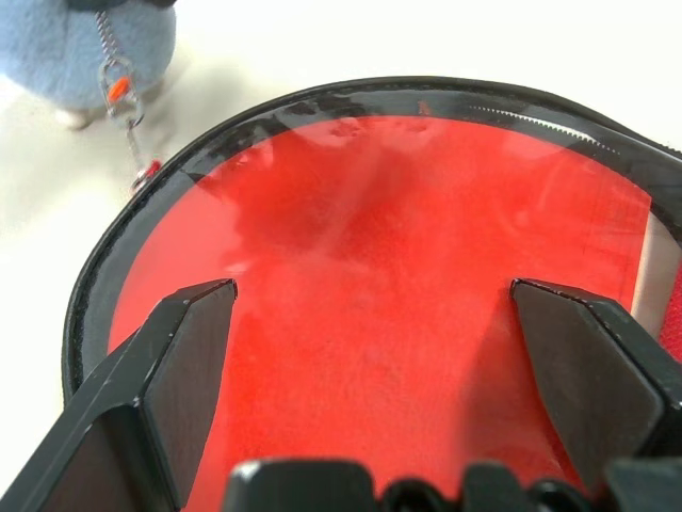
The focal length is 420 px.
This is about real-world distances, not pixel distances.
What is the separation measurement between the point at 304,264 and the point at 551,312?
0.066 meters

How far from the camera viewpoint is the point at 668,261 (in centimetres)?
10.9

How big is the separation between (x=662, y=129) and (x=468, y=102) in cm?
7.0

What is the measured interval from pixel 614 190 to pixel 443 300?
6.2 centimetres

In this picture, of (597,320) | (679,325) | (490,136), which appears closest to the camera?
(597,320)

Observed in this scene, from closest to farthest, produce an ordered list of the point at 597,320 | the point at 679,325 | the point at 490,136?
1. the point at 597,320
2. the point at 679,325
3. the point at 490,136

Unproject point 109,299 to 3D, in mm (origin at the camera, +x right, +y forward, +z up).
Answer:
(-69, 125, -13)

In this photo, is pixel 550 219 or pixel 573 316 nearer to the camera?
pixel 573 316

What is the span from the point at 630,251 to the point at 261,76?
7.06 inches

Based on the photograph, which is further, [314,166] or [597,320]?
[314,166]

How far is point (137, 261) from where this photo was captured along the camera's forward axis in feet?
0.437

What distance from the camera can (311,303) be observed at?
0.381ft

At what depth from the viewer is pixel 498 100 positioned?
150 millimetres

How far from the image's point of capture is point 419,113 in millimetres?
154

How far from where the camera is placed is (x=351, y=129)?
0.155 meters

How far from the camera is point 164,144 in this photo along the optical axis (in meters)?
0.195

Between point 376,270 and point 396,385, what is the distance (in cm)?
3.3

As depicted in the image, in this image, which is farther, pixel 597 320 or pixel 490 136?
pixel 490 136

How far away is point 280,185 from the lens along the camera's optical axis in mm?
145

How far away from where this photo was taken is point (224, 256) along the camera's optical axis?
0.428 ft

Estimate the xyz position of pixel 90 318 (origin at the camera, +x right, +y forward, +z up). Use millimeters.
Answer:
(-74, 122, -18)

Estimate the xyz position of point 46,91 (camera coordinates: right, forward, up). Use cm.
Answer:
(-13.0, 18.3, 7.3)

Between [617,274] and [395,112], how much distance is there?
92 mm
